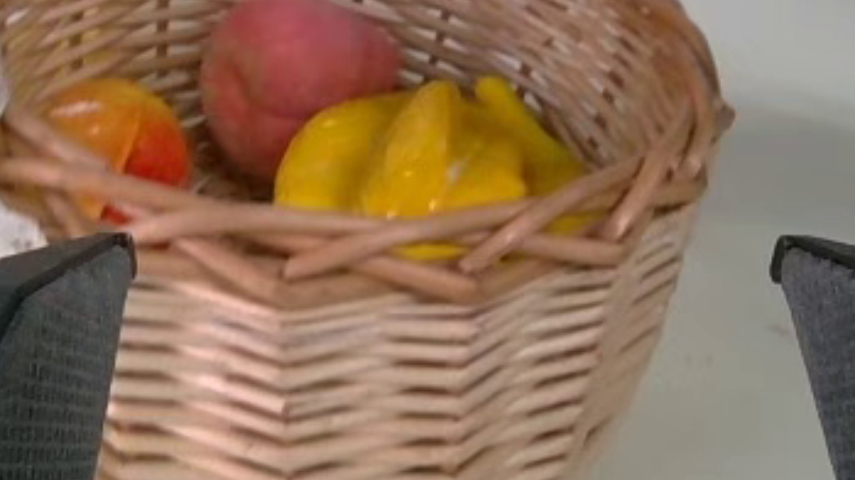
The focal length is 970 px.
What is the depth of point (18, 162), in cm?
18.4
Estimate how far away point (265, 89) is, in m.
0.311
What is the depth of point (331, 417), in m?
0.196
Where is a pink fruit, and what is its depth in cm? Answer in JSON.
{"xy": [297, 82], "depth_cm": 31.1}
